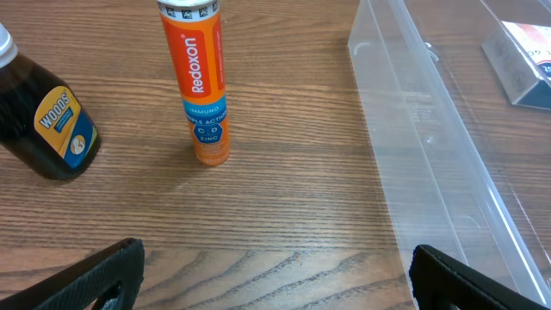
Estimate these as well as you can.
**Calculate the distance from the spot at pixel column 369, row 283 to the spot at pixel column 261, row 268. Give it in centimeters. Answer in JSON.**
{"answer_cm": 7.2}

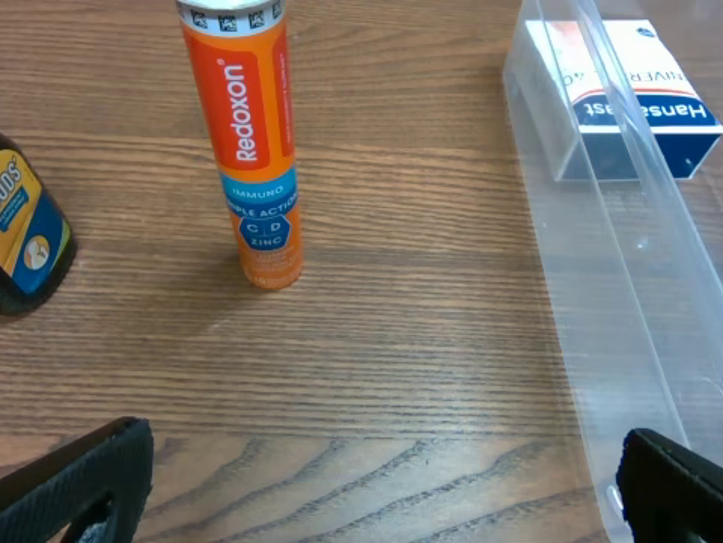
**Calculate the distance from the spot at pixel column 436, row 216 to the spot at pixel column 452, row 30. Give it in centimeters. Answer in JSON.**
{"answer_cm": 17.5}

